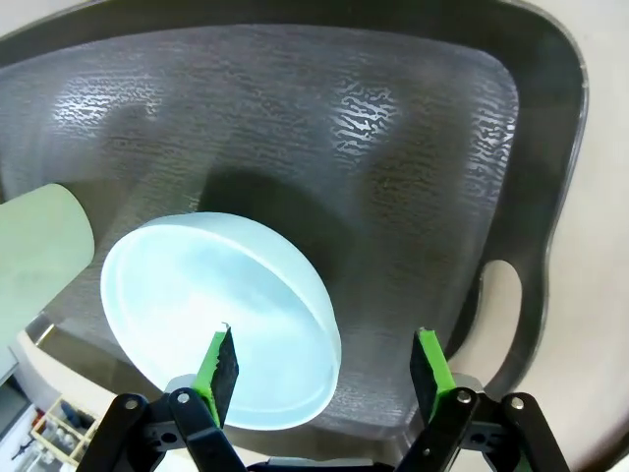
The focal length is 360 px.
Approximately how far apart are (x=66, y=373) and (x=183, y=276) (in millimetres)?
347

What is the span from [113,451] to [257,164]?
129 mm

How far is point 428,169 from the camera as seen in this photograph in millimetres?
143

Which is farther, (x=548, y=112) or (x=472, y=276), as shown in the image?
(x=472, y=276)

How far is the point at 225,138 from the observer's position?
158 mm

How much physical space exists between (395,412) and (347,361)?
0.057 m

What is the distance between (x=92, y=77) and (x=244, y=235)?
5.52 inches

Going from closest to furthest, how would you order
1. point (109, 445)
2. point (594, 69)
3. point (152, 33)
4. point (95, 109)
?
point (109, 445) < point (594, 69) < point (152, 33) < point (95, 109)

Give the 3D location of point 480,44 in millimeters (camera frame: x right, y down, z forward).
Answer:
(62, -75, 111)

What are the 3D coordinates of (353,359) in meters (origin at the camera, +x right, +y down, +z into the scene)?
(0.022, 0.067, 0.201)

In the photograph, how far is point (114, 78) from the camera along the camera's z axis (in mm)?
156

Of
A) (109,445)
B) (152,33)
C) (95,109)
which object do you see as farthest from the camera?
(95,109)

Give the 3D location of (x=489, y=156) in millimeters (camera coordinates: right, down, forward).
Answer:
(72, -36, 134)

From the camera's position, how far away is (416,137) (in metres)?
0.138

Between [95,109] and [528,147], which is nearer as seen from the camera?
[528,147]

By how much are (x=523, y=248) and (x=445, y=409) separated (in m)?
0.077

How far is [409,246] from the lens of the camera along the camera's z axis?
161mm

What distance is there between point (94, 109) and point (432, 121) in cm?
17.8

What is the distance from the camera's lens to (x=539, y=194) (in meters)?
0.120

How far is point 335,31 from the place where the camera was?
4.97 inches

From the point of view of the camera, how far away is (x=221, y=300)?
16.4 cm

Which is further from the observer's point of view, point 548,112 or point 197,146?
point 197,146

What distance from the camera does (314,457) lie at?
0.759 feet
